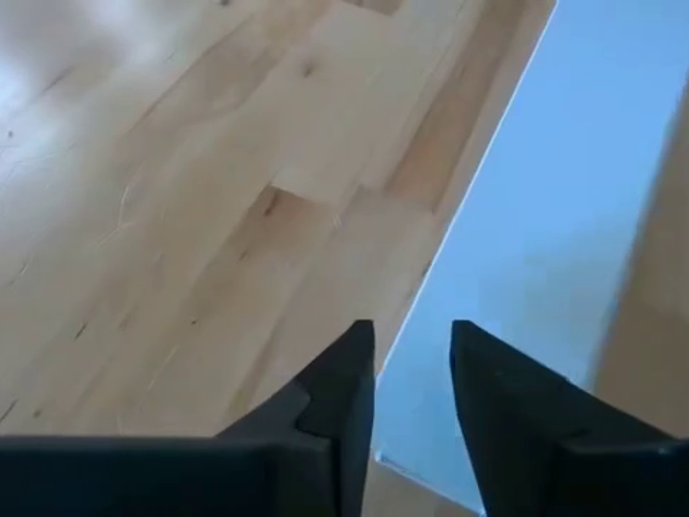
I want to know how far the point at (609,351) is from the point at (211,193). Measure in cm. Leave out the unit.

20.6

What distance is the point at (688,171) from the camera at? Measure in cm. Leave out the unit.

26.2

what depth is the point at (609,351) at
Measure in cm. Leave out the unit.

20.1

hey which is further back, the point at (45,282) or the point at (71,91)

point at (71,91)

